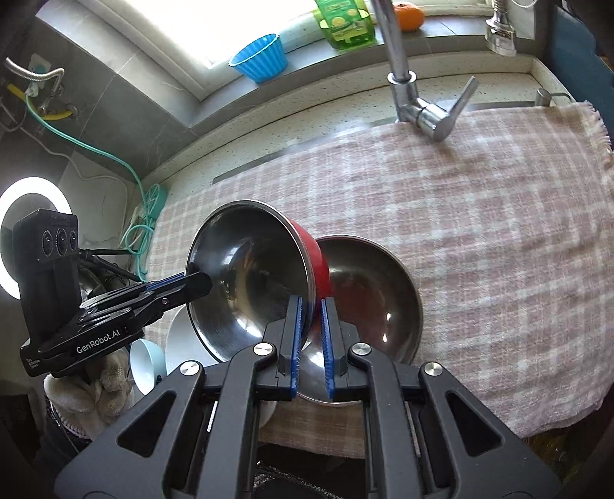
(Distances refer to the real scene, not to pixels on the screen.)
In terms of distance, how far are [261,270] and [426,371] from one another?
13.9cm

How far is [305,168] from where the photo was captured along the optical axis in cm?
33.4

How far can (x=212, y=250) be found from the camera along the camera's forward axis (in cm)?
17.1

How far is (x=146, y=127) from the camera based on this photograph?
1.385 feet

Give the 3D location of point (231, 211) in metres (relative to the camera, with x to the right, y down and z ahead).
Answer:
(-0.053, -0.022, 0.156)

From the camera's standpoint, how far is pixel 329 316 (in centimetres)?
10.2

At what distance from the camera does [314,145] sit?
1.126ft

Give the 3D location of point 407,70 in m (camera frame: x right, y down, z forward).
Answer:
(0.118, -0.203, 0.206)

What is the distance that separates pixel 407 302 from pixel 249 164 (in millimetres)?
385

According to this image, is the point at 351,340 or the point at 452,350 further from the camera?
the point at 452,350

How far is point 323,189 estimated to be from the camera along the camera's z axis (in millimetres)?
307

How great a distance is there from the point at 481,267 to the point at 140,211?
0.734 m

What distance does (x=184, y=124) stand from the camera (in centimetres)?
44.8

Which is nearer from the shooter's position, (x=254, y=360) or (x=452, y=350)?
(x=254, y=360)

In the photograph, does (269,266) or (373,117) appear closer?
(269,266)

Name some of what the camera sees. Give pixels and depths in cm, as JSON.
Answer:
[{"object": "pale blue bowl", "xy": [148, 365], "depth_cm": 34.3}]

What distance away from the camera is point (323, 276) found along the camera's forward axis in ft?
0.420

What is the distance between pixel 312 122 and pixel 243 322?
1.231 ft
